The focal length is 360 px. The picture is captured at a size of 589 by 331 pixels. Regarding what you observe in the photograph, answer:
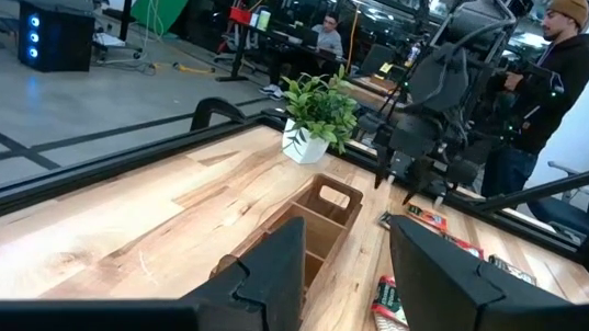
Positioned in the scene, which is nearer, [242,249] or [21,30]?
[242,249]

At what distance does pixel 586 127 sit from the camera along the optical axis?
305.7 cm

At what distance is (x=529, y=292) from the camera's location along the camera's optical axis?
5.8cm

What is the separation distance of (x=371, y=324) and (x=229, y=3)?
4174 mm

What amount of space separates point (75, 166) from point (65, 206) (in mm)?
60

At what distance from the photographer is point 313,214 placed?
39.9 cm

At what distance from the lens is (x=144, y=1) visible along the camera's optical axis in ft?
11.49

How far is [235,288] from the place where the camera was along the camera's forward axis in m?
0.06

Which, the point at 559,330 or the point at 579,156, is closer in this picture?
the point at 559,330

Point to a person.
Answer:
[546,81]

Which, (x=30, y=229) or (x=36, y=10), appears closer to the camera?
(x=30, y=229)

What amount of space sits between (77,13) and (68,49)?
1.006 feet

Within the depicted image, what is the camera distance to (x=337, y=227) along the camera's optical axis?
393 millimetres

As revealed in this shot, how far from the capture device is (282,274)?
71 mm

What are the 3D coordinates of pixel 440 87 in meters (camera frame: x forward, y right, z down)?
(0.400, 0.168, -0.090)

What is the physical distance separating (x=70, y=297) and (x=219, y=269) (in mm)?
114

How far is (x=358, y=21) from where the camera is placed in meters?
3.68

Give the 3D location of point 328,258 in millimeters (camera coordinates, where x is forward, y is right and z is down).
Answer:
(334, 33, 88)
